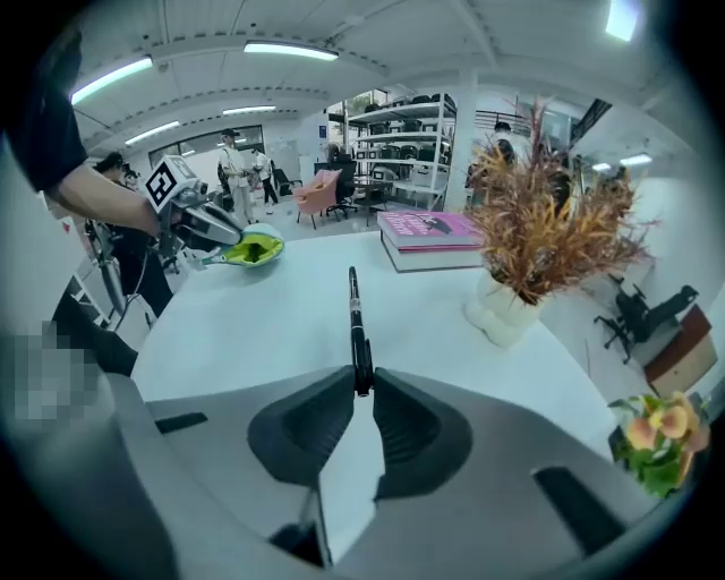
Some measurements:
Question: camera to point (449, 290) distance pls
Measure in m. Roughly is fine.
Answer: Its depth is about 0.29 metres.

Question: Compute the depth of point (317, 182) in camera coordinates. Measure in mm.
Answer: It's 2526 millimetres away.

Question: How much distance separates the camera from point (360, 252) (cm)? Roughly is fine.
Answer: I'd say 41 centimetres.

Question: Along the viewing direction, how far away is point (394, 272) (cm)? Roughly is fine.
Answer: It's roughly 34 centimetres from the lens.

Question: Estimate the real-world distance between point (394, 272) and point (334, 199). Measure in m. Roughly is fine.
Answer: roughly 2.74 metres

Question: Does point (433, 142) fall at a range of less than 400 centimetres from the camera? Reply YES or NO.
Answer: YES

